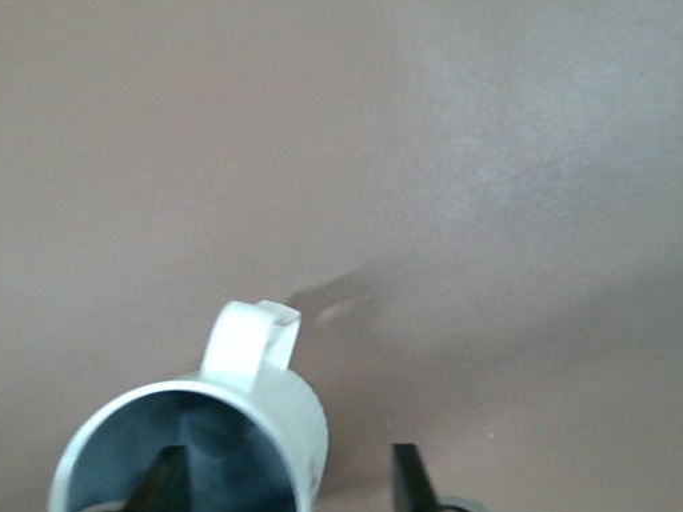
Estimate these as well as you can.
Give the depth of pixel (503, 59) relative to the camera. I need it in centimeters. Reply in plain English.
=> Pixel (503, 59) has a depth from the camera of 24.6 centimeters.
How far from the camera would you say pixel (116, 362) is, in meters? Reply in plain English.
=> Pixel (116, 362) lies at roughly 0.245 meters from the camera.
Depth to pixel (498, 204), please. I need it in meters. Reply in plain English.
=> Relative to the camera, pixel (498, 204) sits at a depth of 0.241 meters.
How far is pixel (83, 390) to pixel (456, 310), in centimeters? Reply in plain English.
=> The estimated distance from pixel (456, 310) to pixel (83, 390) is 18.4 centimeters.
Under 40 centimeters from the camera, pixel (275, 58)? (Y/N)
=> Y
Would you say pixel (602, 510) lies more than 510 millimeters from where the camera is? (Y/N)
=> N
